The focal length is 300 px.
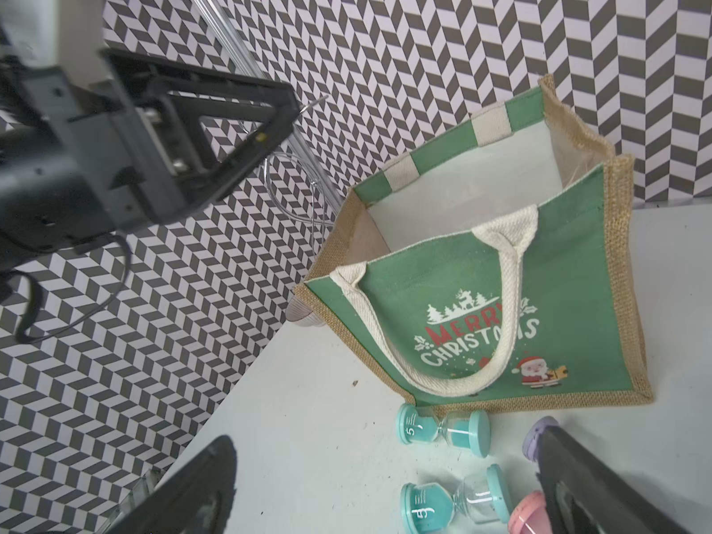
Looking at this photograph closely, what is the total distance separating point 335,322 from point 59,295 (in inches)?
21.48

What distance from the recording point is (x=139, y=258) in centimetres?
59.3

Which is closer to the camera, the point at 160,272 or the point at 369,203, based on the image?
the point at 369,203

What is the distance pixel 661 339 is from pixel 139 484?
441 millimetres

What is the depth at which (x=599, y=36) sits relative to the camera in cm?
34.0

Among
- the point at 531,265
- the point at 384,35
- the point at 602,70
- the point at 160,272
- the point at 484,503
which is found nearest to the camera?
the point at 531,265

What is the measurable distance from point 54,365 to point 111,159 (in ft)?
1.988

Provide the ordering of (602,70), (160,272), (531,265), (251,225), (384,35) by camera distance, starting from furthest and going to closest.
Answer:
(251,225) → (160,272) → (384,35) → (602,70) → (531,265)

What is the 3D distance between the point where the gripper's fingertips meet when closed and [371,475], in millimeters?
330

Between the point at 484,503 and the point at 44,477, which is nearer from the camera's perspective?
the point at 484,503

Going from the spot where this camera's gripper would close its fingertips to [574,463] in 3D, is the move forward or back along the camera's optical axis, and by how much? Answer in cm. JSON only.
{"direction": "back", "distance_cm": 2.6}

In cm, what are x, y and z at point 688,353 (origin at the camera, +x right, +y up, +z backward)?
(33.1, -8.0, -28.0)

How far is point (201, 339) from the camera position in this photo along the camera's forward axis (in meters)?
0.682

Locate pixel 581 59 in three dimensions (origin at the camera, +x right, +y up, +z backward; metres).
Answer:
(0.274, 0.235, -0.361)

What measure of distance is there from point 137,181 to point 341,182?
664 mm

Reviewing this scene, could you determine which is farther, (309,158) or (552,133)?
(309,158)

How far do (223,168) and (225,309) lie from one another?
618 millimetres

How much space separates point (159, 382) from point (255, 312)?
23.8 cm

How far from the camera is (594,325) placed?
0.235 m

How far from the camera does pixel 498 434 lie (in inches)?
12.53

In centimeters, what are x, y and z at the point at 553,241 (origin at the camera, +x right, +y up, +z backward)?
(12.9, 1.5, -19.0)

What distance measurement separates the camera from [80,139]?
134 millimetres

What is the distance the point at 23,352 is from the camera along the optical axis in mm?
503

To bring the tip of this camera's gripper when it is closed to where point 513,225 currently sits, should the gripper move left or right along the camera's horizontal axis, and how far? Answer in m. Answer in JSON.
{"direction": "right", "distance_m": 0.087}

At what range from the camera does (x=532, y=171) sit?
31.8 centimetres

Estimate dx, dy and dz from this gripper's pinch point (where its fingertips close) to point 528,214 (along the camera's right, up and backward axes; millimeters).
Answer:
(93, 84, -81)

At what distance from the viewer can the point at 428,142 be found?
0.349 metres
